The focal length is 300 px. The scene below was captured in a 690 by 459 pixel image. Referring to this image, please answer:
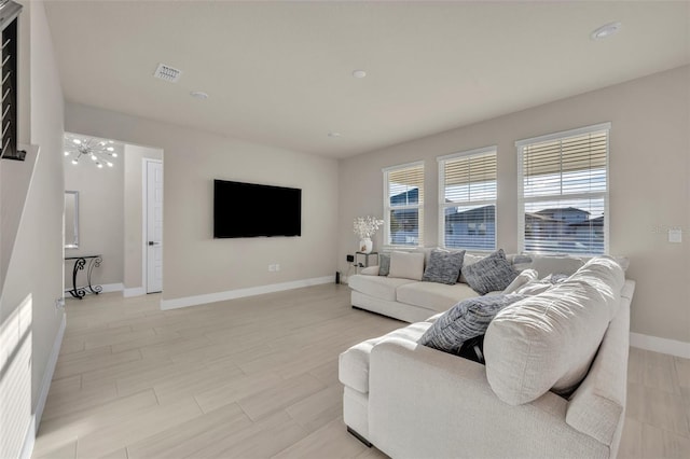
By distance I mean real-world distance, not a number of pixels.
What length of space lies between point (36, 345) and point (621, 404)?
2.81 meters

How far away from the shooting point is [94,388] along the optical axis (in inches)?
87.0

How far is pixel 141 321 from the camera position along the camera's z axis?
3764 millimetres

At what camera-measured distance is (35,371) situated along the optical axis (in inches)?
70.0

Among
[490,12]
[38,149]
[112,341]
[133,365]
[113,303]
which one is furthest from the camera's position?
[113,303]

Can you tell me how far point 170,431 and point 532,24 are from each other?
11.8 feet

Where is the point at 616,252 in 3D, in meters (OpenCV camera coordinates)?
(2.82, 0.24, 3.17)

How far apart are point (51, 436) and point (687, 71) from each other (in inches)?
219

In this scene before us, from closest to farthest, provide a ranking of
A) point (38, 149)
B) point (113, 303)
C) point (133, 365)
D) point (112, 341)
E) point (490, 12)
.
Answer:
point (38, 149), point (490, 12), point (133, 365), point (112, 341), point (113, 303)

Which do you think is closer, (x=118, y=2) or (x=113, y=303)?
(x=118, y=2)

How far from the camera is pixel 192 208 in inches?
180

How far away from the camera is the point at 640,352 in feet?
9.50

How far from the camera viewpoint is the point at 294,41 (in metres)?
2.42

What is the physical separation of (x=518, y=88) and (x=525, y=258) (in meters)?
1.82

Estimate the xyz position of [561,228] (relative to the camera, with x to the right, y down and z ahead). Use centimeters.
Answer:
(254, -1, 357)

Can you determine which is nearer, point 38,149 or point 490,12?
point 38,149

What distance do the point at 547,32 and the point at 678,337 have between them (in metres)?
2.98

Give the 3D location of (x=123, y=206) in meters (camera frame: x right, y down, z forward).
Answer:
(-4.04, -0.42, 5.55)

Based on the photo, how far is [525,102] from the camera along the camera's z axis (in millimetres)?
3590

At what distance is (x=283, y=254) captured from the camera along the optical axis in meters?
5.64

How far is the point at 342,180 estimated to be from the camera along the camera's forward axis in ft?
21.1

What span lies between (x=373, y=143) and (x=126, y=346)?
174 inches

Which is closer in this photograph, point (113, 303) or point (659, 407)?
point (659, 407)
